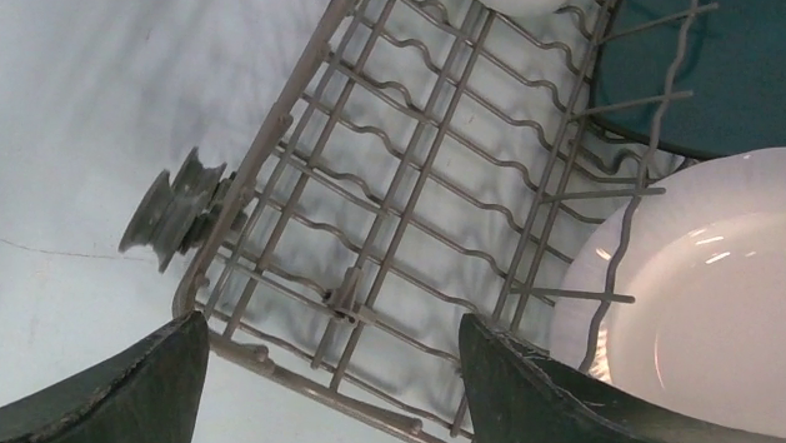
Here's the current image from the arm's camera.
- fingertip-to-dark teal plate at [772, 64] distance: 29.2 cm
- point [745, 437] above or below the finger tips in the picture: below
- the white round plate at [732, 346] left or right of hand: right
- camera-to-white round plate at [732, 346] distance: 26.0 cm
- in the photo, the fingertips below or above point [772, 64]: below
